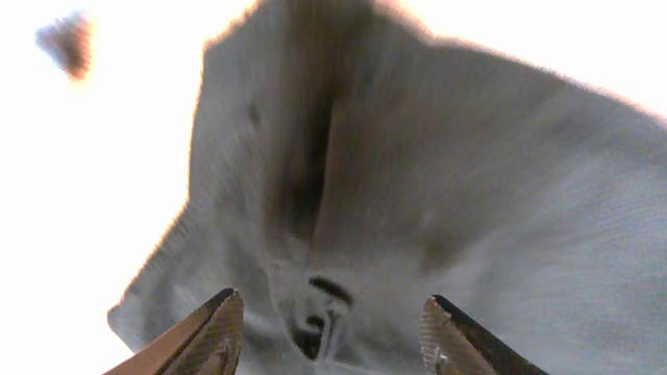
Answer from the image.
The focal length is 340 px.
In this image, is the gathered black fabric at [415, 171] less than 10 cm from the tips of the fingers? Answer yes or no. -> Yes
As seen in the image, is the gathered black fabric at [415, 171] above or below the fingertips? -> Above
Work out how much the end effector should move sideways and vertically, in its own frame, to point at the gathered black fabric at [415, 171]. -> Right: 3.2 cm, up: 2.1 cm
